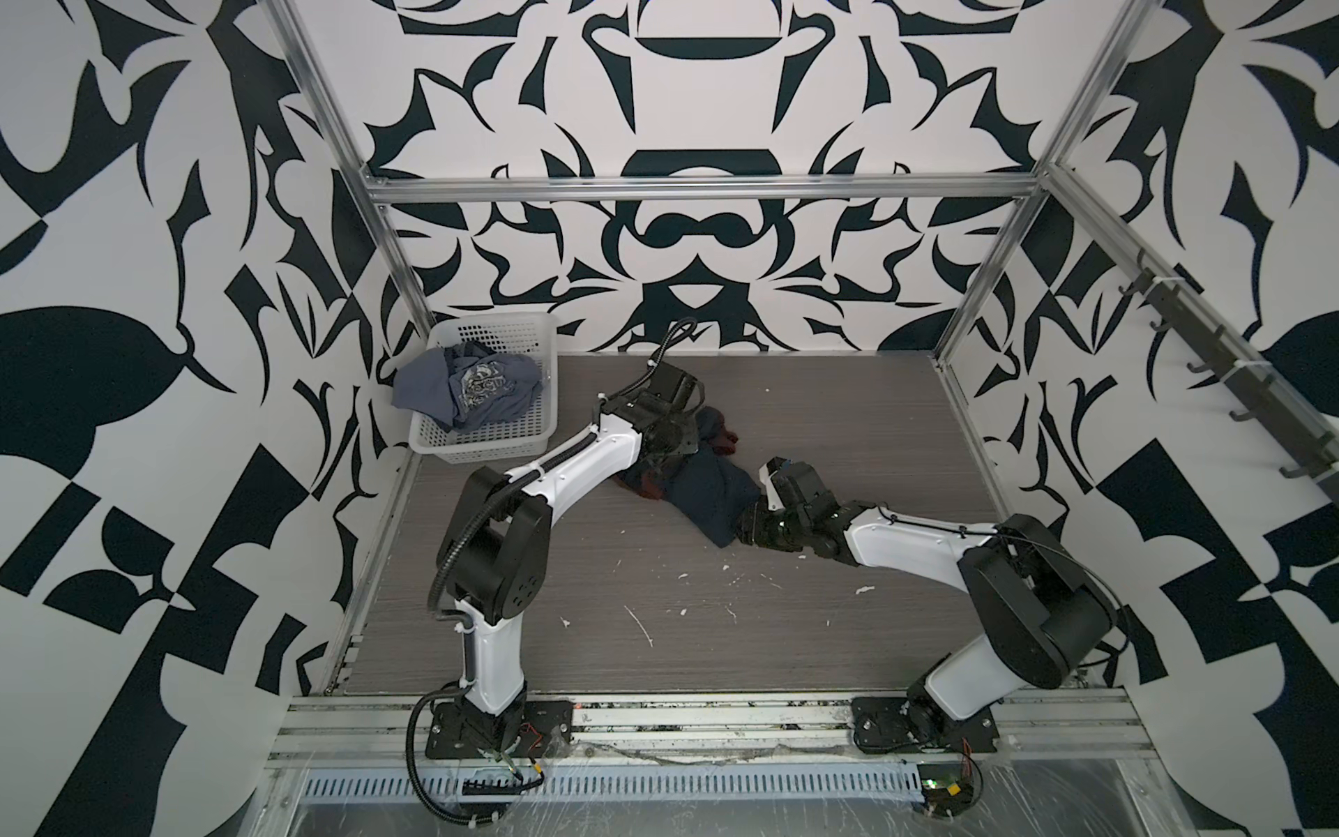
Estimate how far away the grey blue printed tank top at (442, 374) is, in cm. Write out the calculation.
Endpoints: (401, 358), (482, 391)
Actual size ≈ 16.8 cm
Size in pixels = √((482 - 401)² + (391 - 358)²) = 87 px
Focal length ≈ 530 px
Distance = focal length · actual size / size in pixels = 530 · 16.8 / 87 = 102.3 cm
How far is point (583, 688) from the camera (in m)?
0.792
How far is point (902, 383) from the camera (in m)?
1.225
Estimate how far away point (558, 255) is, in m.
1.082
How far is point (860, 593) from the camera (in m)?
0.884
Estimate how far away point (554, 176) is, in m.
0.950
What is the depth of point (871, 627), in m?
0.850
